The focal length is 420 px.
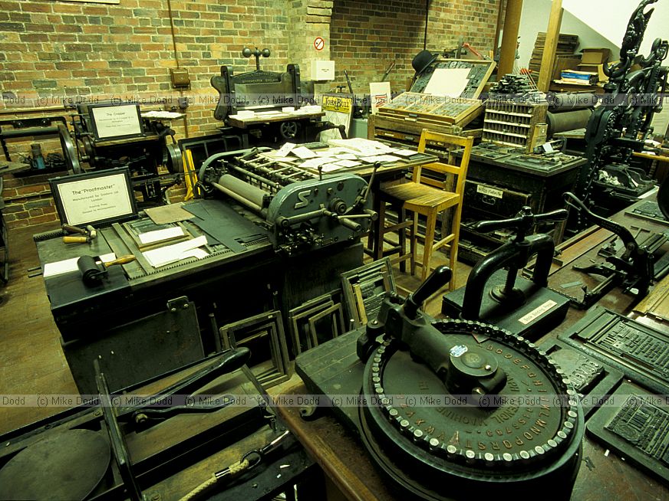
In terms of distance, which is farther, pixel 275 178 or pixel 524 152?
pixel 524 152

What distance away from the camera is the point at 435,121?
149 inches

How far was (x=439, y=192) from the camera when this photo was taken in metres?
3.22

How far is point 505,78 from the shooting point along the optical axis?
3.69 metres

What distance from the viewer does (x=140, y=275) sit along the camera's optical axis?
1825 millimetres

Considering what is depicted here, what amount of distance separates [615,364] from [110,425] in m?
1.29

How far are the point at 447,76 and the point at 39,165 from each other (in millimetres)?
4092

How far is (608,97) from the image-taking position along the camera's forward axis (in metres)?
3.24

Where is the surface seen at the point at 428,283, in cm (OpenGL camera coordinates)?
(19, -7, -84)

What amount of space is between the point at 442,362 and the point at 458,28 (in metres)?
7.73

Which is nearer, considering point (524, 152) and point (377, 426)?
point (377, 426)

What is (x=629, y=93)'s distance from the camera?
10.6 ft

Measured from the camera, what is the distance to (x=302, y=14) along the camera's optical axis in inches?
205

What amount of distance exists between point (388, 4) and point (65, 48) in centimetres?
429

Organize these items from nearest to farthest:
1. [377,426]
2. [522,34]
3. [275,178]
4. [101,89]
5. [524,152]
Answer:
[377,426] < [275,178] < [524,152] < [101,89] < [522,34]

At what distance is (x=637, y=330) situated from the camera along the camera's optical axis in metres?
1.32

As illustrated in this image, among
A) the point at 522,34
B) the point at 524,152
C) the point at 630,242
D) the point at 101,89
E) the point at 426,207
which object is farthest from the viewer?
the point at 522,34

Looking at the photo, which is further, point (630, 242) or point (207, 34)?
point (207, 34)

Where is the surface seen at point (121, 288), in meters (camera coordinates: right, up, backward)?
(-0.85, -0.15, -1.71)

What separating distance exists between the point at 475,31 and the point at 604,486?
8.13 metres

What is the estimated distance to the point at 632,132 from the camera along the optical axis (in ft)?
11.4

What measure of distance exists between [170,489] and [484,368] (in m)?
0.71

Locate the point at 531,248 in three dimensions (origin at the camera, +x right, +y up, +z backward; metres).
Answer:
(0.59, 0.01, -1.24)
